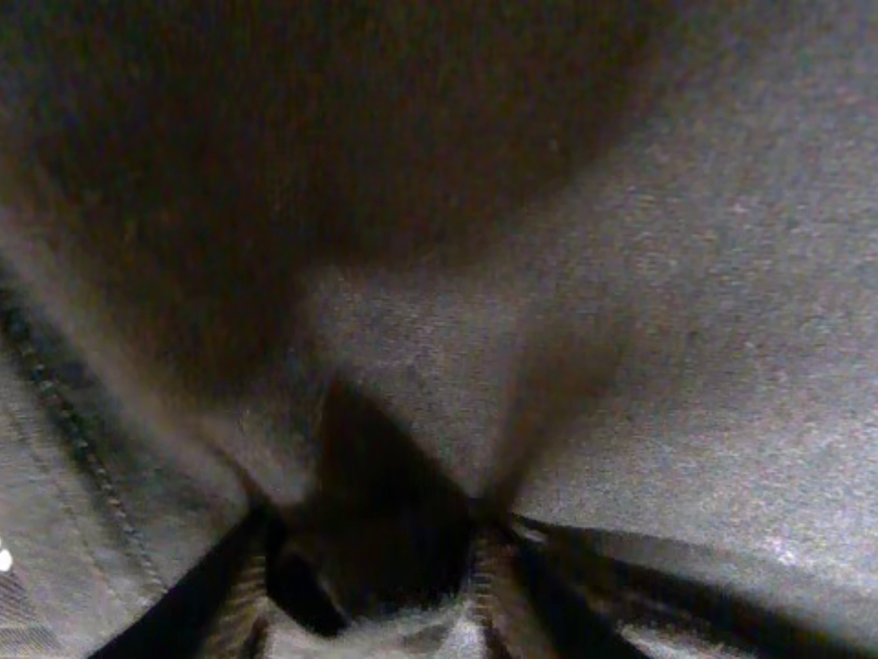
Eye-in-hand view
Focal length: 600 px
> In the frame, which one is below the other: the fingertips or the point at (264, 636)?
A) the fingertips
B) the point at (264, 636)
B) the point at (264, 636)
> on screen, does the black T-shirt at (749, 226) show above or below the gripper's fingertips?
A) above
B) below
A) above
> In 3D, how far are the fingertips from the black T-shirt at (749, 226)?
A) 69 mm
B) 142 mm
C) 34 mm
A) 69 mm
